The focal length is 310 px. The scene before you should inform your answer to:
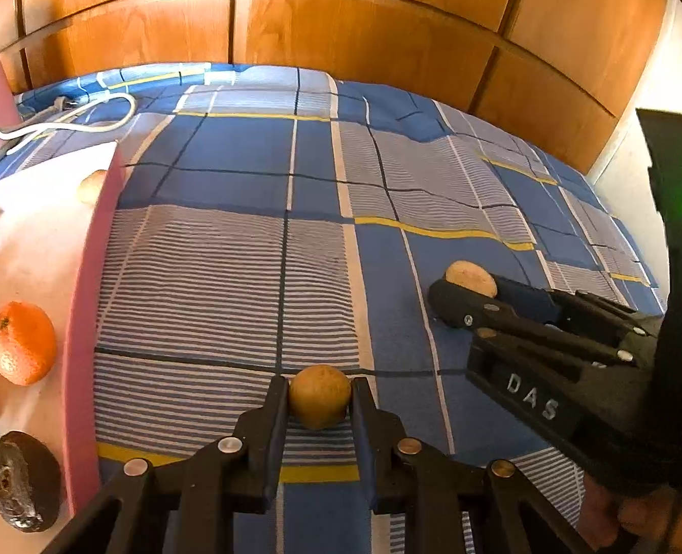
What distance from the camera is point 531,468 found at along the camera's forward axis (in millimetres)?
120

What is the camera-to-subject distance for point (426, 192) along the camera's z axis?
25.3 centimetres

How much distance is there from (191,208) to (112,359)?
11.1 cm

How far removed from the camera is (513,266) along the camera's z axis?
0.690ft

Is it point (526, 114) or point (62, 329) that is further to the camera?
point (526, 114)

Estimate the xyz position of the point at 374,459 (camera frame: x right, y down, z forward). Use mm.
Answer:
(9, 46, 69)

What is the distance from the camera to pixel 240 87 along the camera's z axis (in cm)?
30.7

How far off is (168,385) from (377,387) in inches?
3.69

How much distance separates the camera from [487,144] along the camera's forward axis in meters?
0.364

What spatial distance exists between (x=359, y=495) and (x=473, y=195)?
26.3cm

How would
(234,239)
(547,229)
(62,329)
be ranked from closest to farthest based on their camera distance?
1. (62,329)
2. (234,239)
3. (547,229)

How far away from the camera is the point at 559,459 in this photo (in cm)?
12.5

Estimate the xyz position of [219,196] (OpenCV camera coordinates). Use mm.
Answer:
(-82, -57, 198)

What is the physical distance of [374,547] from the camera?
8.8 cm

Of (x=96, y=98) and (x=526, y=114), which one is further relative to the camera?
(x=526, y=114)

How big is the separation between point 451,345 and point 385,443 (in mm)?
97

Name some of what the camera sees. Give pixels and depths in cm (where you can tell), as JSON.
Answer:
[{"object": "pink tray", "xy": [86, 305], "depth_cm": 10.8}, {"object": "dark avocado-like fruit", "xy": [22, 481]}, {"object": "white cable", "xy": [76, 120]}, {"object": "small round yellow-brown fruit", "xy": [319, 399], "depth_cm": 10.3}, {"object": "wooden wardrobe", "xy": [345, 27]}, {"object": "blue checked sheet", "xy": [229, 275], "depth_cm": 15.8}]

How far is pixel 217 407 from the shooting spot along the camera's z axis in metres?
0.113
